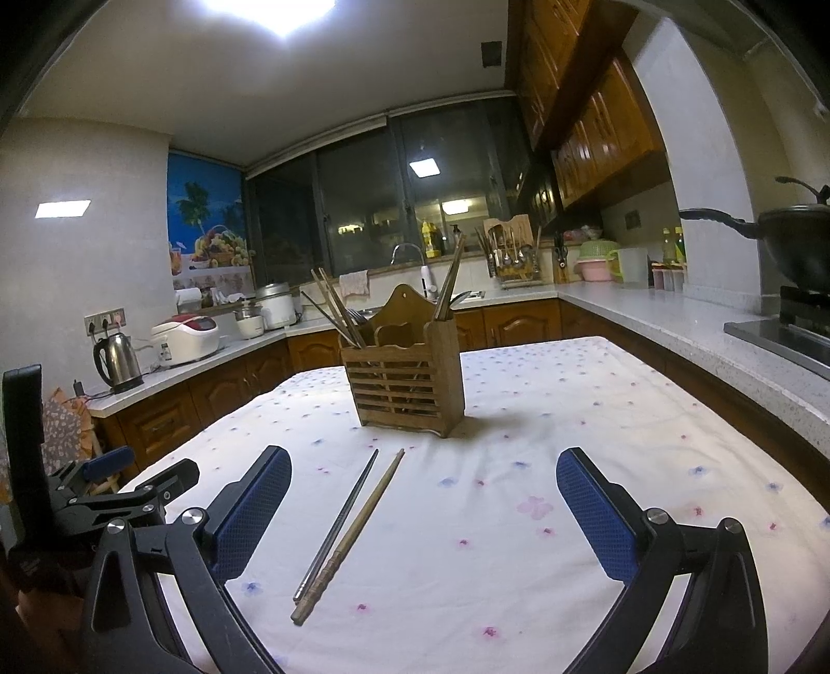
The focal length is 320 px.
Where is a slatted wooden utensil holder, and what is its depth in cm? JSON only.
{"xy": [407, 384], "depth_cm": 38.0}
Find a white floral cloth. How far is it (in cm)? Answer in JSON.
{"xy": [471, 570], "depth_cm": 17.6}
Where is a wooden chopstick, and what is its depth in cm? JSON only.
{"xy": [309, 600], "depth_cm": 16.1}
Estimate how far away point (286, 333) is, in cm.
161.5
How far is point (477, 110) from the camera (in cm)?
174.5
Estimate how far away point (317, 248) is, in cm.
223.2
